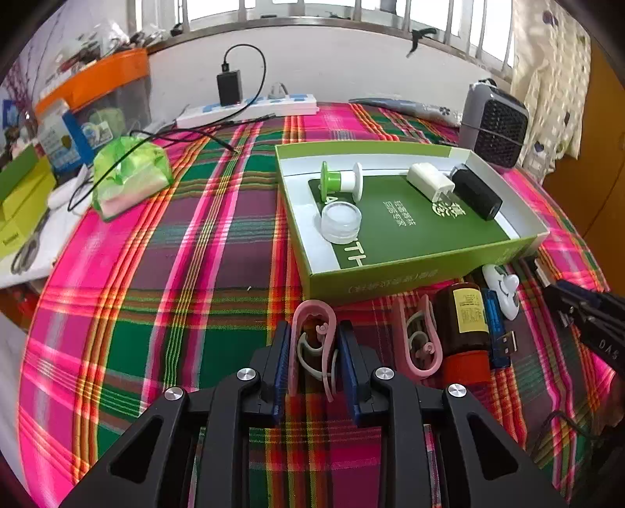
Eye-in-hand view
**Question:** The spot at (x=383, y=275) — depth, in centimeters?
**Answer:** 12 cm.

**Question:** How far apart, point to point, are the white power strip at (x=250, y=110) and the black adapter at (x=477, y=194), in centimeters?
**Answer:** 36 cm.

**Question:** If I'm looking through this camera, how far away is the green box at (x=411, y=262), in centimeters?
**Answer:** 12 cm.

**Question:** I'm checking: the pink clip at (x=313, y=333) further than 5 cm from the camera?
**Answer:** Yes.

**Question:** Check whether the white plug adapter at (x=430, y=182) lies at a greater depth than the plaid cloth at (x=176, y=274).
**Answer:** Yes.

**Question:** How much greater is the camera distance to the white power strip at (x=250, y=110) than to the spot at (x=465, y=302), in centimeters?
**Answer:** 23 cm.

